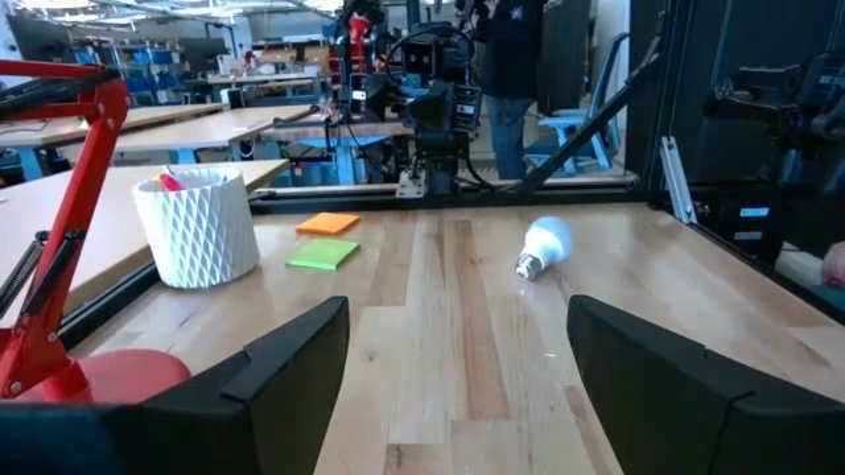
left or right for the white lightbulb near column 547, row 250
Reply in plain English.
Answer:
To reach the white lightbulb near column 547, row 250, the hand has to go right.
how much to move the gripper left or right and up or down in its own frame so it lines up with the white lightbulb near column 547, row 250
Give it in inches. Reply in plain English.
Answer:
To center the white lightbulb near column 547, row 250 on the tool axis, the gripper moves 5.0 inches right and 4.8 inches down.
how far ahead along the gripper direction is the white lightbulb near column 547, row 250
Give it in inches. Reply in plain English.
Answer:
The fingertips would draw level with the white lightbulb near column 547, row 250 after a forward move of 14.2 inches.
